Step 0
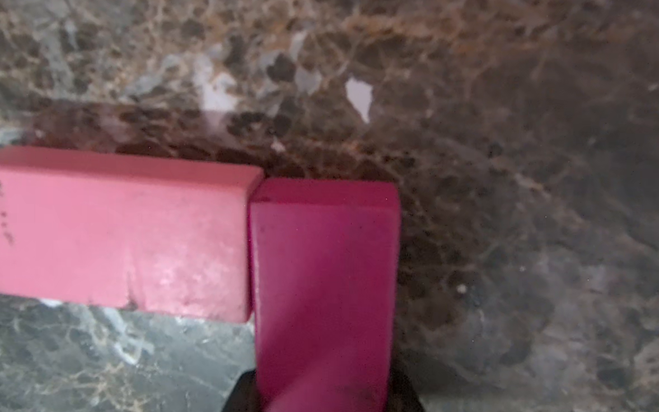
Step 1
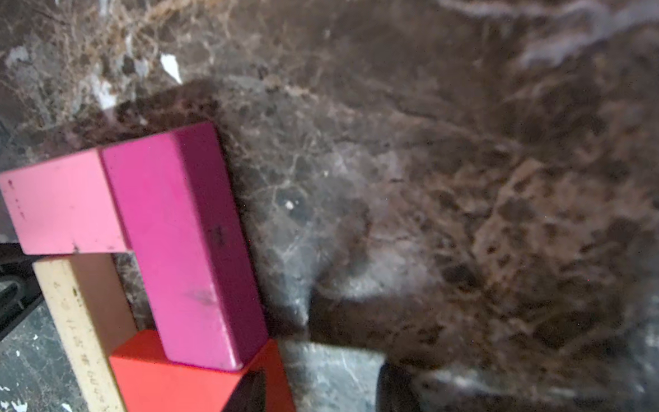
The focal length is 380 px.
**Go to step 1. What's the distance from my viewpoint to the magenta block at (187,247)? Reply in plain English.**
Approximately 9.4 centimeters.

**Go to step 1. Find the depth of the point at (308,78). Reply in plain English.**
The camera is 8.3 centimeters from the point at (308,78).

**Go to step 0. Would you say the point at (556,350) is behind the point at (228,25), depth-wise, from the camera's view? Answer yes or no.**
yes

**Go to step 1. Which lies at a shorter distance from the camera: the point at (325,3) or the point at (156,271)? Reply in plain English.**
The point at (325,3) is nearer the lens.

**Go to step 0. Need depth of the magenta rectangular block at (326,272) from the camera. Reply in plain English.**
Around 7.5 centimeters.

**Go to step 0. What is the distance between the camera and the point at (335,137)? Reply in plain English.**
That's 8.0 centimeters.

